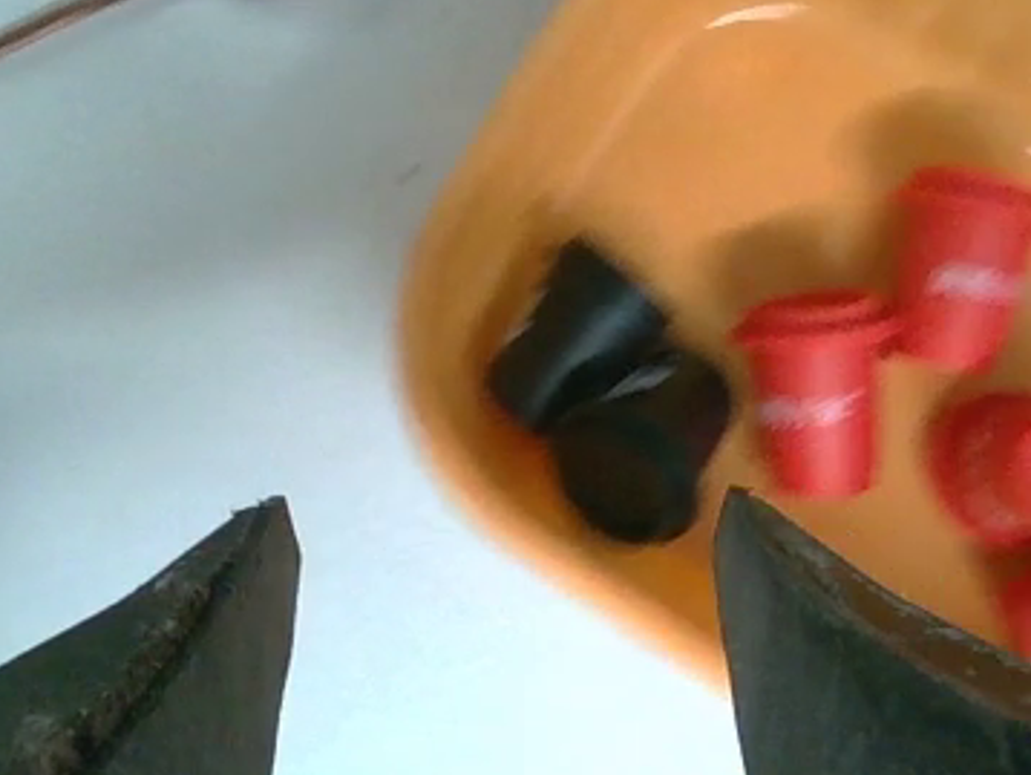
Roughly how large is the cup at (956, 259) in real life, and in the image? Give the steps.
Actual size ≈ 4.3 cm
Edges: (919, 355), (991, 173)
Size in pixels = √((991 - 919)² + (355 - 173)²) = 196 px
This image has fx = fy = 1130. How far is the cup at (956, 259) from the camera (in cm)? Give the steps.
Distance from the camera = focal length · actual size / size in pixels = 1130 · 4.3 / 196 = 24.8 cm
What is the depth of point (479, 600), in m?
0.280
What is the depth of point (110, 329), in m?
0.295
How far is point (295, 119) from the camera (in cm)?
29.4
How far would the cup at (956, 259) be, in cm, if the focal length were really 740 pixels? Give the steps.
Distance from the camera = focal length · actual size / size in pixels = 740 · 4.3 / 196 = 16.2 cm
